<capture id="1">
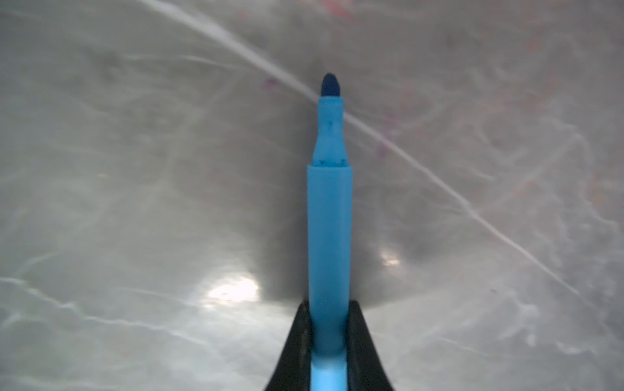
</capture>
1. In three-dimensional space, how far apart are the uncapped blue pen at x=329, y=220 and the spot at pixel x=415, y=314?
6.9 cm
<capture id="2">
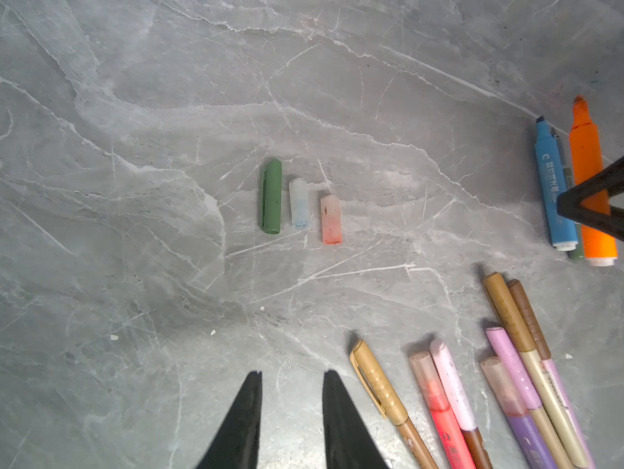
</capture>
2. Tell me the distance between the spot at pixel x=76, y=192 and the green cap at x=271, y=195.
15.6 cm
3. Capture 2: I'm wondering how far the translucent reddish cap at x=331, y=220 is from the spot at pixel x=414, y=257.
8.0 cm
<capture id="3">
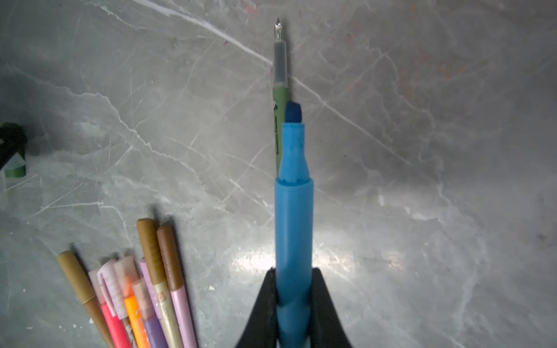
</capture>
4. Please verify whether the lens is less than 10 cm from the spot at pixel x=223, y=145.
no
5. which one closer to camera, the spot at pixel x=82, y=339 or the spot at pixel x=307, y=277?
the spot at pixel x=307, y=277
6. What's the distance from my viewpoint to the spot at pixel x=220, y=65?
16.0 cm
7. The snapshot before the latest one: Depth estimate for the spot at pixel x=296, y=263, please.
21.3 cm
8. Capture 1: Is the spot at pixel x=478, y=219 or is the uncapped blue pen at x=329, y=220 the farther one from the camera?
the spot at pixel x=478, y=219
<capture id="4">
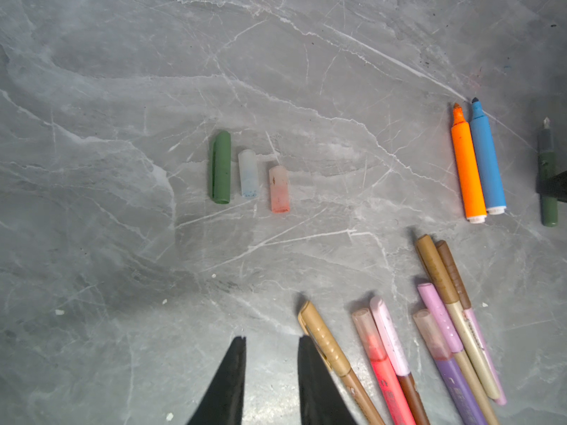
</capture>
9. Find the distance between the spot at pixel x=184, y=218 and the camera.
19.2 cm
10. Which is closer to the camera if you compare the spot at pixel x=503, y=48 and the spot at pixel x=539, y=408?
the spot at pixel x=539, y=408
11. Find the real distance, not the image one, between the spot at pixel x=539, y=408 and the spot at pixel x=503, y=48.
37.6 cm
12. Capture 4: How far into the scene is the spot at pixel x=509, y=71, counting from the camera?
31.0 cm
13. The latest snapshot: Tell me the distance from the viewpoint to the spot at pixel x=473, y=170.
25.0 cm
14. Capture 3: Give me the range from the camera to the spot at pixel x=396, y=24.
13.1 cm
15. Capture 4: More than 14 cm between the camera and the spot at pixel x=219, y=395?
no
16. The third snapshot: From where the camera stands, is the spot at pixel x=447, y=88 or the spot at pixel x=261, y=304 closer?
the spot at pixel x=261, y=304
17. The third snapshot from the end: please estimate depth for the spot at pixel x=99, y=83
22.0 cm
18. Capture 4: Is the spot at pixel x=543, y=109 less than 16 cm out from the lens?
no
